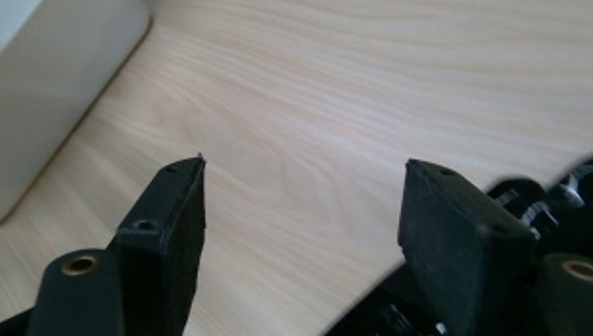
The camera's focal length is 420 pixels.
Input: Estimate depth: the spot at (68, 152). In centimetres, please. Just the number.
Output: 36
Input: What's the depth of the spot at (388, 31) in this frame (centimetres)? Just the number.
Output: 27
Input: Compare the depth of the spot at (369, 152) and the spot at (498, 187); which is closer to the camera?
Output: spot at (498, 187)
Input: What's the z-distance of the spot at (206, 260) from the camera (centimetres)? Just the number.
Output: 25
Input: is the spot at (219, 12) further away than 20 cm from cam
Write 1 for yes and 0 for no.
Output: 1
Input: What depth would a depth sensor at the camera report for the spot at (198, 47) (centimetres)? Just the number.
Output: 35
